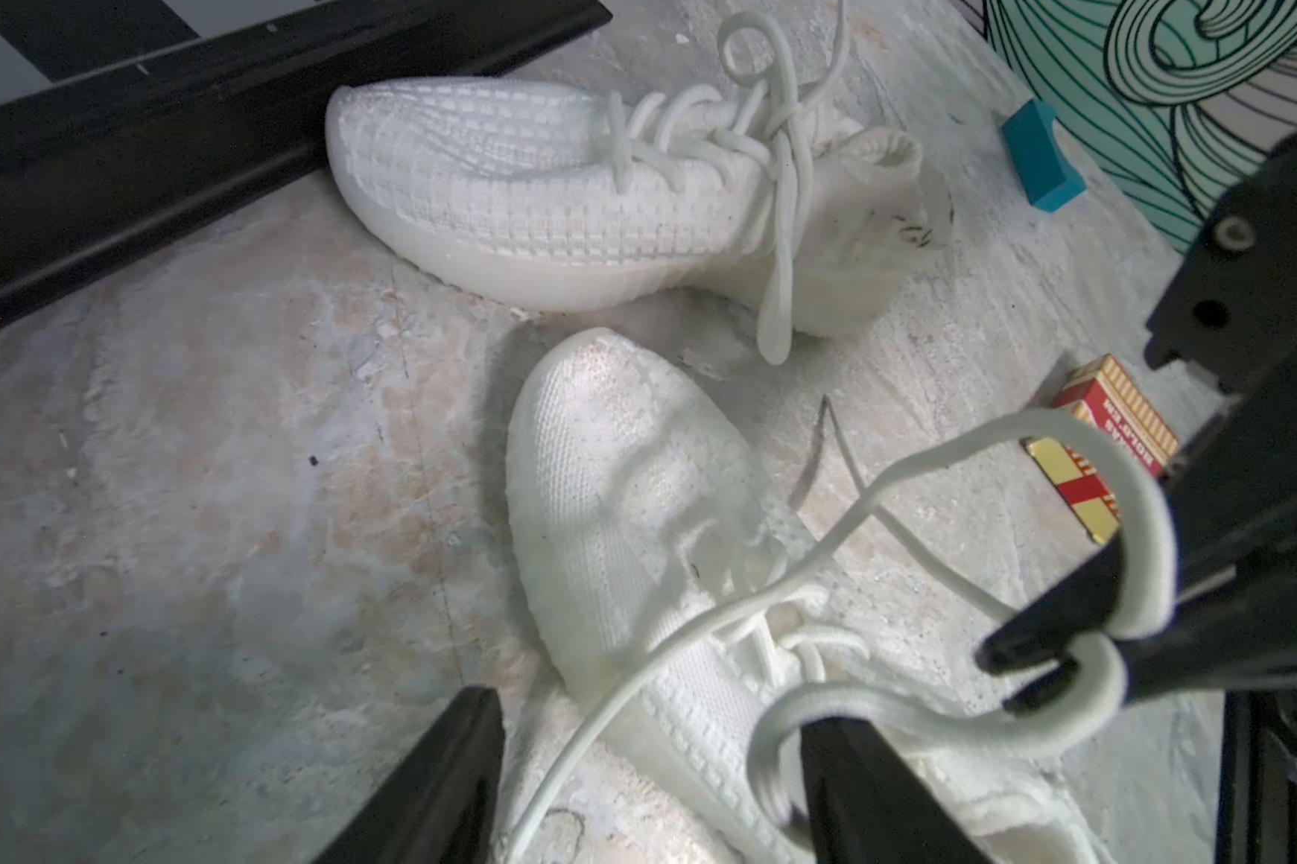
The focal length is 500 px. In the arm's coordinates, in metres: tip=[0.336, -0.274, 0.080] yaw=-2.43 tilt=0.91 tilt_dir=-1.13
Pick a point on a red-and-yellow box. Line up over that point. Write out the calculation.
Red-and-yellow box: at (1099, 396)
Spot straight below the gripper: (586, 691)
Error right in the image ~ 0.296 m
Error up in the image ~ 0.136 m
Image right, in the arm's axes = (cos(yaw), sin(yaw)) = (cos(-2.43), sin(-2.43)) = (-0.757, -0.653)
Image up, in the arm's axes = (-sin(yaw), cos(yaw)) = (0.653, -0.757)
Move = error right * image right + error up * image up = 0.296 * (-0.757, -0.653) + 0.136 * (0.653, -0.757) = (-0.135, -0.296) m
New position = tip + move = (0.336, -0.274) + (-0.135, -0.296) = (0.201, -0.570) m
Distance to move = sqrt((-0.135)**2 + (-0.296)**2) = 0.325 m
Already lined up (within 0.02 m)? 0.325 >= 0.02, so no
